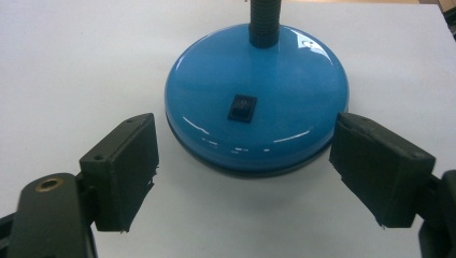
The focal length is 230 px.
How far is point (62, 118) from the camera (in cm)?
20.1
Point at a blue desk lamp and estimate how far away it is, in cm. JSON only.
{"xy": [256, 97], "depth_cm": 16.4}
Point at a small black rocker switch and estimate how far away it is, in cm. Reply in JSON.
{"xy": [242, 108], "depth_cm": 15.7}
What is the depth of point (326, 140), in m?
0.153
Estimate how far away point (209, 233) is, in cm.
14.0
